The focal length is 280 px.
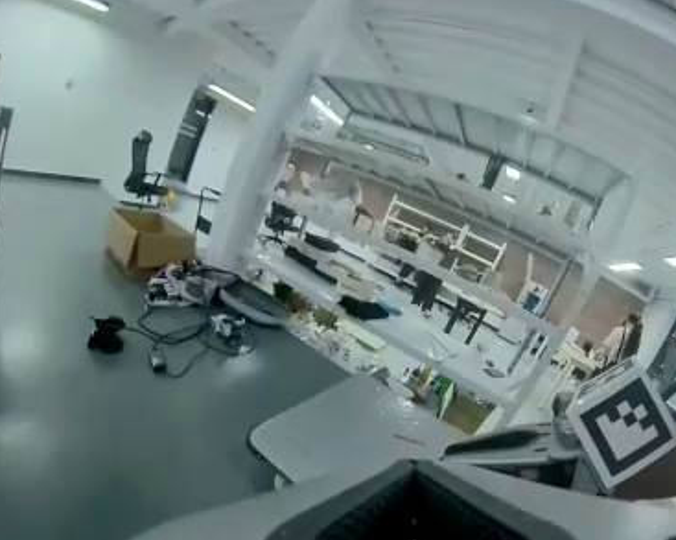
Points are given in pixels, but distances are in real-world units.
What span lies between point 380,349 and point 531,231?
1362mm

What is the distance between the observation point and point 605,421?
0.366 feet

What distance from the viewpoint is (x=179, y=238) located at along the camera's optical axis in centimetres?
177.6

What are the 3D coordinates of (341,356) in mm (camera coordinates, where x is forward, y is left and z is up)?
(1848, -12, -585)

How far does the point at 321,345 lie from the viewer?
1841 millimetres

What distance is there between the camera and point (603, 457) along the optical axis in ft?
0.337

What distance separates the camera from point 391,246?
1.404 m

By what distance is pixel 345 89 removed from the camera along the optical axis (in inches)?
71.78

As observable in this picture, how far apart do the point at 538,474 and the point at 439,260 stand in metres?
1.275

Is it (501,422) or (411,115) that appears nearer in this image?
(501,422)

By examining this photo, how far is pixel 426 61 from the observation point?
2561 millimetres

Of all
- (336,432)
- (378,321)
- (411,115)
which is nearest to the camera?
(336,432)

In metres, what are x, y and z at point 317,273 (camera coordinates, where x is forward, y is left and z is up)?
(1.989, 0.142, -0.025)

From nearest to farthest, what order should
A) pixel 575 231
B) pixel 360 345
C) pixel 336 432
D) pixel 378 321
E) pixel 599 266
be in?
pixel 336 432 → pixel 599 266 → pixel 575 231 → pixel 378 321 → pixel 360 345

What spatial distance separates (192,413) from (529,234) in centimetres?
184.4

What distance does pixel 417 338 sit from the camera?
146.7 cm

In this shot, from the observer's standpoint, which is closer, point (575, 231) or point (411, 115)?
point (575, 231)

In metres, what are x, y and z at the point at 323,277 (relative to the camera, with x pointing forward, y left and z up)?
(1.951, 0.102, -0.049)

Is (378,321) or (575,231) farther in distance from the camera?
(378,321)

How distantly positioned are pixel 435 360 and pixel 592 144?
280.3 cm

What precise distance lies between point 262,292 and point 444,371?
1232 millimetres

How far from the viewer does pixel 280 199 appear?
5.990 feet

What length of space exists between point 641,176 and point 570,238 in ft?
1.564
